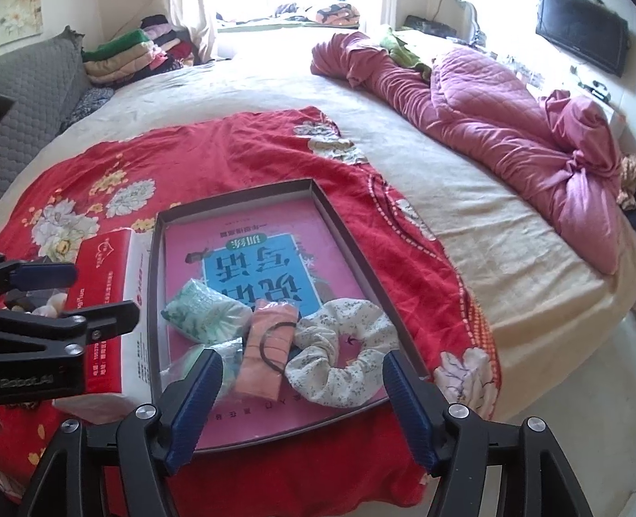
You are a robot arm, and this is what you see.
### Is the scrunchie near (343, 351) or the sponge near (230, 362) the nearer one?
the sponge

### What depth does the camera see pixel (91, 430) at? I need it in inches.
2 in

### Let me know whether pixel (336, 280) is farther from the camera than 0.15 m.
yep

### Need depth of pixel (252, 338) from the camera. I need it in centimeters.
24 cm

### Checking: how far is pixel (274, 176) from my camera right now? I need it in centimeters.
45 cm

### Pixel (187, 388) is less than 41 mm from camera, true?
nope

